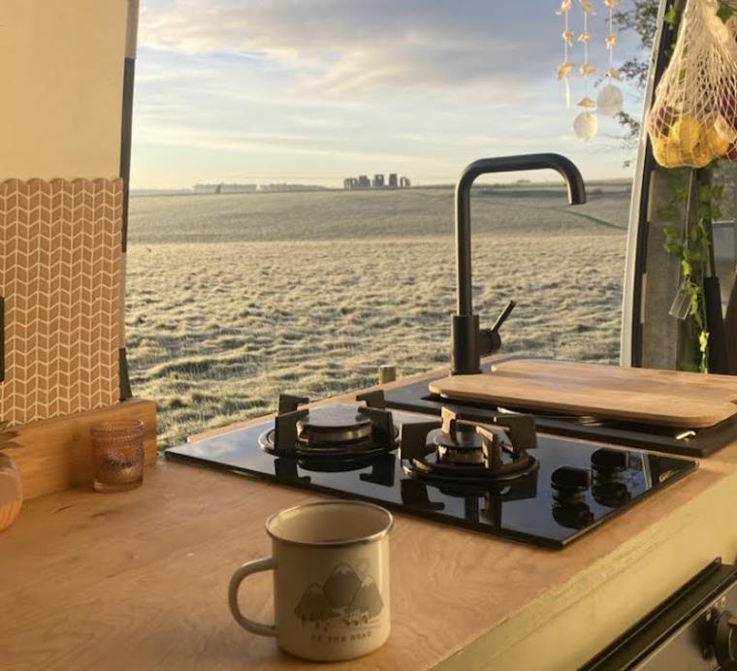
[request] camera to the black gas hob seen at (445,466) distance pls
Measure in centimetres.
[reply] 123.9 centimetres.
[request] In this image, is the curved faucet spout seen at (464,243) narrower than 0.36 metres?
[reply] Yep.
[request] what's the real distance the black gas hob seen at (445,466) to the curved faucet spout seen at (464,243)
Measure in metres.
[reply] 0.533 metres.
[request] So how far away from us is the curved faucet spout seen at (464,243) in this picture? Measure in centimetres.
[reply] 171.6 centimetres.
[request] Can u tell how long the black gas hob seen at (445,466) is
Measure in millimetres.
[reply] 482 millimetres.
